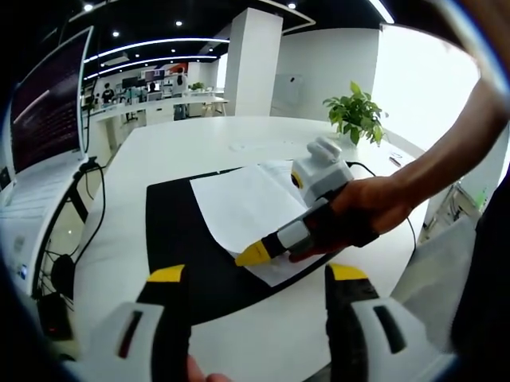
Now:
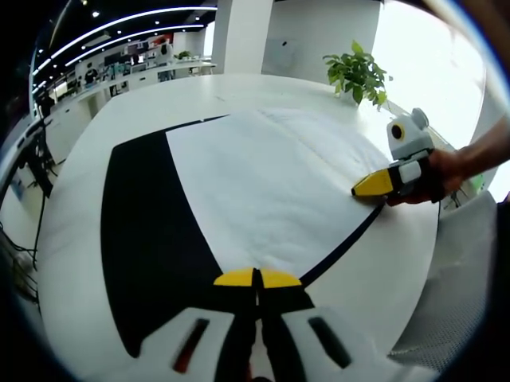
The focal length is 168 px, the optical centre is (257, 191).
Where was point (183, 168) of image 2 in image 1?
[207, 213]
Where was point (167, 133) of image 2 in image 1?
[191, 181]
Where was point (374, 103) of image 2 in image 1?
[371, 141]
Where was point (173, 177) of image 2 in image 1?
[200, 220]
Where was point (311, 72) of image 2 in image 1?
[317, 109]
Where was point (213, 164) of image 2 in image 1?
[227, 212]
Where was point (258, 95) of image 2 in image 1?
[264, 144]
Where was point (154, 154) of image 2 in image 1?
[184, 200]
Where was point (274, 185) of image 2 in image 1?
[268, 229]
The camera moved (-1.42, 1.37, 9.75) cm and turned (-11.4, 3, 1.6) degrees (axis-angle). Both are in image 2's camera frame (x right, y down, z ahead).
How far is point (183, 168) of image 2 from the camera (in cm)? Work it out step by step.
Match in image 1: (207, 213)
Lens distortion: too large to triangulate
Depth ≈ 19.4 cm
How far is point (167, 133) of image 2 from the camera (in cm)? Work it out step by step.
Match in image 1: (191, 181)
Lens distortion: too large to triangulate
Depth ≈ 25.4 cm
